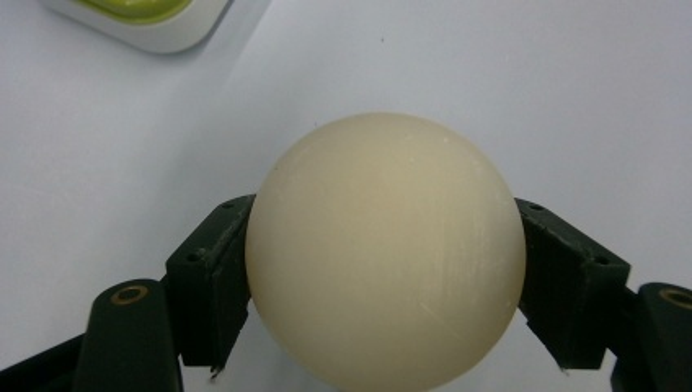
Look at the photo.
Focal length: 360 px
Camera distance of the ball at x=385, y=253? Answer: approximately 7.1 cm
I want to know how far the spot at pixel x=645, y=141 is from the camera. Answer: approximately 16.2 cm
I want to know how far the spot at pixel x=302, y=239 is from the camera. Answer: approximately 7.4 cm
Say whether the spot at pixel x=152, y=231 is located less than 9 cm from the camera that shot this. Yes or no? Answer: no
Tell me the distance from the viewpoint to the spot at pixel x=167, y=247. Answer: approximately 14.7 cm
